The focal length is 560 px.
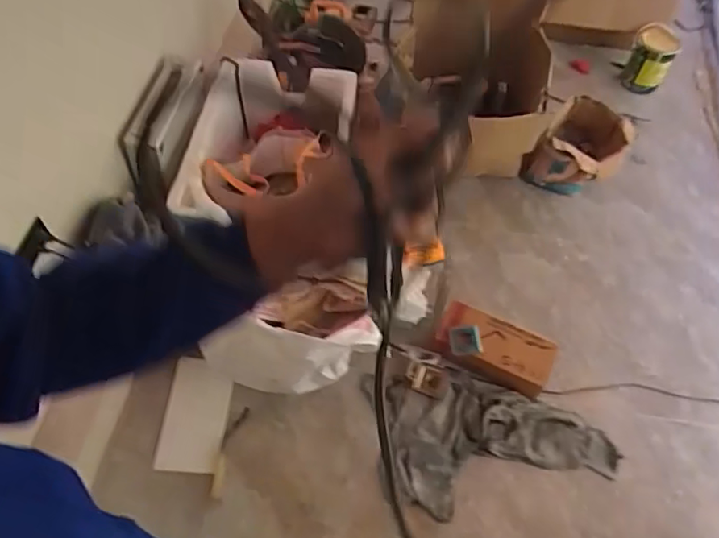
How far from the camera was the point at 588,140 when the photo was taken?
87.52 inches

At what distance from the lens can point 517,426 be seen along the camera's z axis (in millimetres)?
1626

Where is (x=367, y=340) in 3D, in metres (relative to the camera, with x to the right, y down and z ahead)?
(0.017, 0.163, 1.272)

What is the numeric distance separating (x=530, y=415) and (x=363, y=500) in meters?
0.555

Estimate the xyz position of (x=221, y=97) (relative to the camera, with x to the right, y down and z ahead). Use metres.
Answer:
(-0.524, -0.652, 2.108)

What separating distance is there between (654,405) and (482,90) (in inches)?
60.34

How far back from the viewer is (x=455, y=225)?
207.8 centimetres

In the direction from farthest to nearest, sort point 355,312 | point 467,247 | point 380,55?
point 380,55 > point 467,247 > point 355,312

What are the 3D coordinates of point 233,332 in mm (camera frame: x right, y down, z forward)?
(-287, 144, 1264)

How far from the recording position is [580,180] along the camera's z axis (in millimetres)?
2132

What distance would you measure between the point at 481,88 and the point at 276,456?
6.053ft

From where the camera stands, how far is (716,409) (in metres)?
1.694

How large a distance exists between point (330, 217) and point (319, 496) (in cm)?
129.8

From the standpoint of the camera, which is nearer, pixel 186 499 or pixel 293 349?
pixel 293 349

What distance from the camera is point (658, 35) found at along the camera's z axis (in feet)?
7.965

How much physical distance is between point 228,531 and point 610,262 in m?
1.533

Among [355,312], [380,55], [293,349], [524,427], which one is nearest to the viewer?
[293,349]

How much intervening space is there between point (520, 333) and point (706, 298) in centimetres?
71.3

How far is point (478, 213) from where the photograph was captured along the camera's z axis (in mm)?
2050

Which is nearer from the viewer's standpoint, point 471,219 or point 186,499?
point 186,499

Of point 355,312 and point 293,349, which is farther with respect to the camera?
point 355,312

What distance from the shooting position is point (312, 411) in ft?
5.293

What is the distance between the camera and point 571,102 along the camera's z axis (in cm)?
221.0
